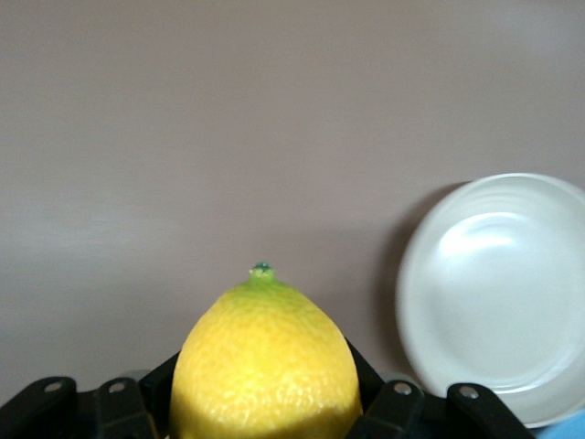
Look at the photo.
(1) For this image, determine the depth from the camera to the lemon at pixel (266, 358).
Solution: Around 9.8 centimetres.
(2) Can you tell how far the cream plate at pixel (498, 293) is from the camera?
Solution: Depth: 28.7 centimetres.
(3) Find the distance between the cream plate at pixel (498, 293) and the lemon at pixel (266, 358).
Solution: approx 25.8 centimetres
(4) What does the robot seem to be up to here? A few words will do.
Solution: Gripping or picking up a lemon
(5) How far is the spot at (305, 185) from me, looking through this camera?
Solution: It's roughly 28.3 centimetres from the lens.
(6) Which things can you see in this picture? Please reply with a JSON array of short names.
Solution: ["lemon", "white plate", "black gripper fingers", "blue object at the corner", "grey surface"]
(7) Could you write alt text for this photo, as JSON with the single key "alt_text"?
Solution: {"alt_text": "A yellow lemon with a greenish tip between black gripper fingers, with a shiny white plate to the right on a plain grey surface."}
